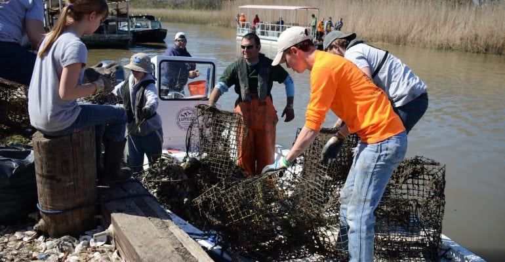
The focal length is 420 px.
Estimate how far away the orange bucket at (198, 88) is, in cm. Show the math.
Opposite edges: (188, 88), (206, 88)
Actual size ≈ 26.2 cm
Size in pixels = 206 - 188 = 18 px
Depth = focal length · actual size / size in pixels = 420 · 26.2 / 18 = 611.3 cm
